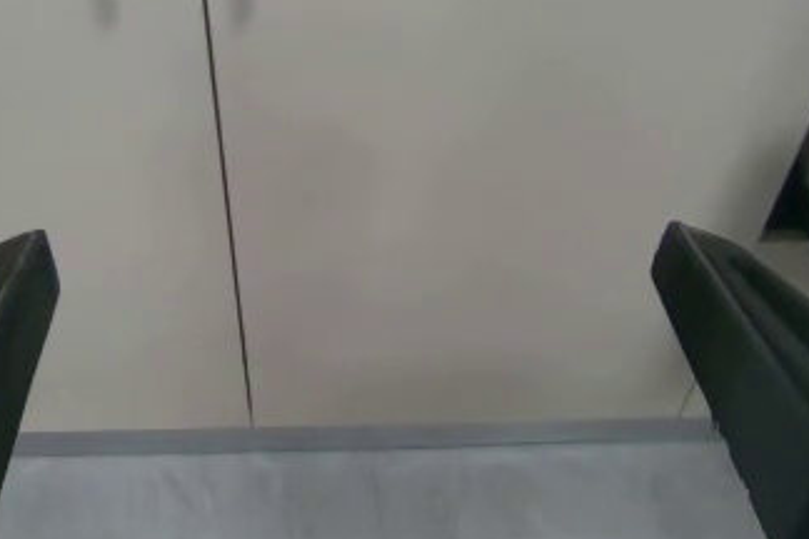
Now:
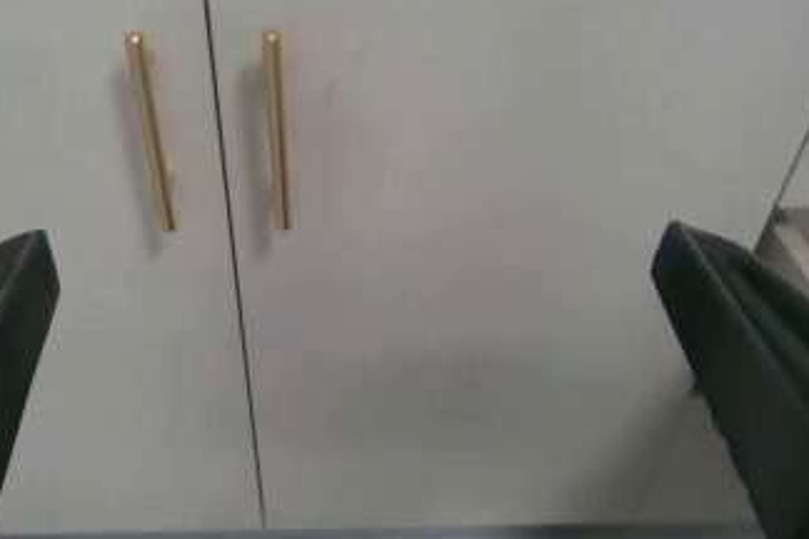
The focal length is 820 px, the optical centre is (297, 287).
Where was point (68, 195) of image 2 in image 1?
out of view
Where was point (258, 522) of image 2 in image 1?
[245, 421]
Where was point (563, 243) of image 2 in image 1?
[618, 2]
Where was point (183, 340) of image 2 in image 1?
[148, 152]
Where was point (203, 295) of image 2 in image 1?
[170, 83]
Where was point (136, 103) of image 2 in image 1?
out of view
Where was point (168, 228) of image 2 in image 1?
out of view
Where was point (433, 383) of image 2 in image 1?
[452, 215]
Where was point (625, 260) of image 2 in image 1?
[694, 31]
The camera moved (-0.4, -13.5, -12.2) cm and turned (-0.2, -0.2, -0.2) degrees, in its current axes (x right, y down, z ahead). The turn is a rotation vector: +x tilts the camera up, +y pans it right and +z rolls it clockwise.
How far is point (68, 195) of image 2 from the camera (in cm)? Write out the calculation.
Same point in image 1: out of view, so can't triangulate
Estimated depth ≈ 56.2 cm
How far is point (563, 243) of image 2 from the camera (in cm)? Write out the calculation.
Same point in image 1: (618, 2)
Lens distortion: small
With the camera's turn undone = (618, 2) rotated by (0.2, 0.2, 0.2) degrees = (623, 0)
Parallax in y = 0 - 243 = -243 px
Pixels from centre = 0 - 287 = -287 px
Depth = (focal length · move down - pixels from centre · move ahead) / parallax = (820 · (-13.5) - (-287) · (-12.2)) / (-243) = (-11070 - 3501.4) / (-243) = -14571.4 / (-243) = 60.0 cm
